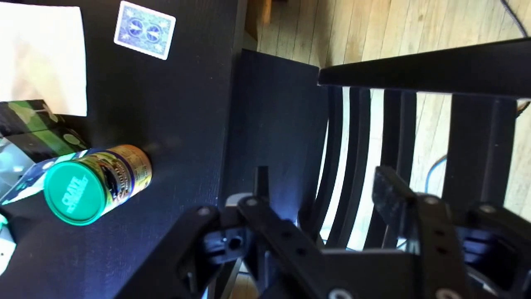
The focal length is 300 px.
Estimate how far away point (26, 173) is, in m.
0.418
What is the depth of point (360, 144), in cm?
52.0
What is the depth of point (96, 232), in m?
0.556
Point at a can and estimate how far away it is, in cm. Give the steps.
Position in the image: (93, 182)
Endpoints: (90, 154), (106, 212)
Span in the image = √((106 - 90)² + (212 - 154)²) = 60 px
Actual span ≈ 8.3 cm
Depth = focal length × actual span / span in the image = 300 × 8.3 / 60 = 41.5 cm
